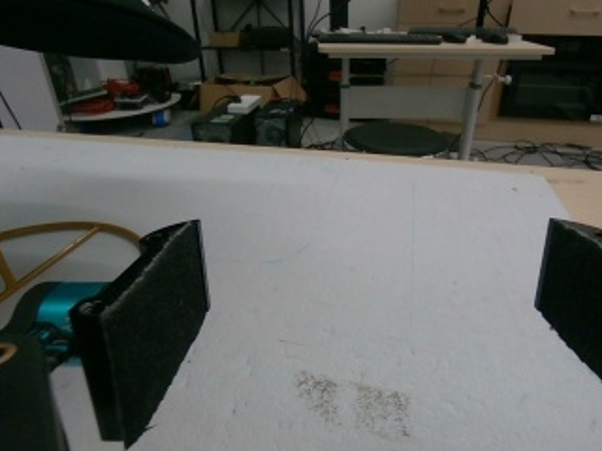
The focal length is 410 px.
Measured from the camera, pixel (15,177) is 43 cm away.
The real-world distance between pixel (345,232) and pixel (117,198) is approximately 21 cm.
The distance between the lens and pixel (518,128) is 248 cm.
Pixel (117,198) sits 38 cm from the camera.
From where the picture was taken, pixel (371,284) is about 26 cm away.
